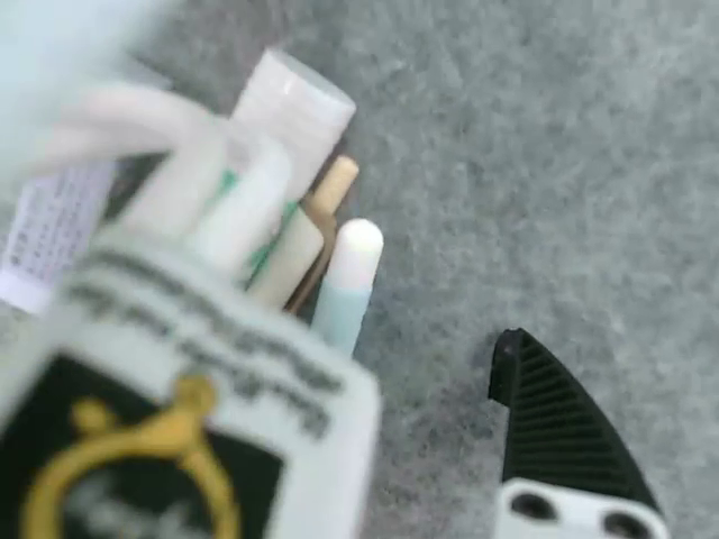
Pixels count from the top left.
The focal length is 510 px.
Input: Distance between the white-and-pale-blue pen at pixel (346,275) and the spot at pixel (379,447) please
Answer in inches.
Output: 2.4 in.
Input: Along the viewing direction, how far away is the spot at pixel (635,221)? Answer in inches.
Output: 4.3 in.
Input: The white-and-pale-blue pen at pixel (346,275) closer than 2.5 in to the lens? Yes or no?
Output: No.
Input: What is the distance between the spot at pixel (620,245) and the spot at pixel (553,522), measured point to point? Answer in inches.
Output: 2.5 in.
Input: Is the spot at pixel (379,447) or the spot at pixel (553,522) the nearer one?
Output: The spot at pixel (553,522).
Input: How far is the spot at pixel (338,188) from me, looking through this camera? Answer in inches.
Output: 4.2 in.
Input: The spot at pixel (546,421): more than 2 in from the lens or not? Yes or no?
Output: Yes.
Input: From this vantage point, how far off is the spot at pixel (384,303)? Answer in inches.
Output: 4.8 in.
